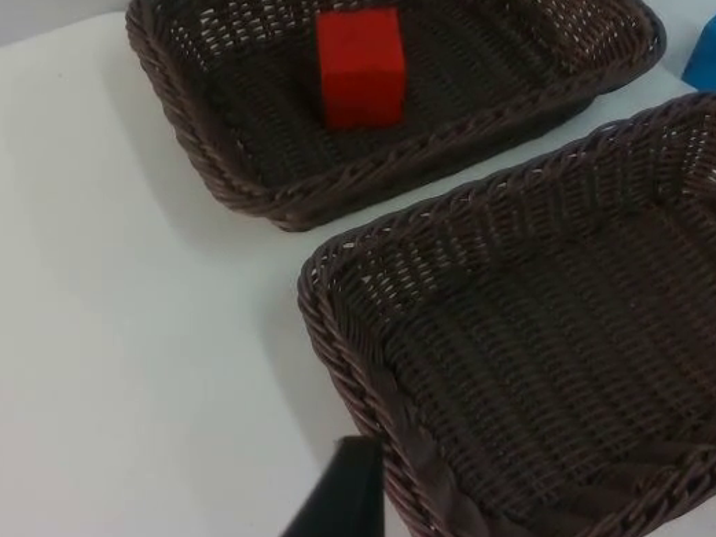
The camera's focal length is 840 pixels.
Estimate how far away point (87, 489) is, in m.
0.426
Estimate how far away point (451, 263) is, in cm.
47.0
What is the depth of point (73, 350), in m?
0.466
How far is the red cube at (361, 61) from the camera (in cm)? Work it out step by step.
Actual size ~ 6.9 cm
Endpoints: (358, 11), (366, 126)
Apparent size = sqrt((366 - 358)**2 + (126 - 11)**2) = 115 px
Depth = focal length * actual size / apparent size = 840 * 6.9 / 115 = 50.4 cm
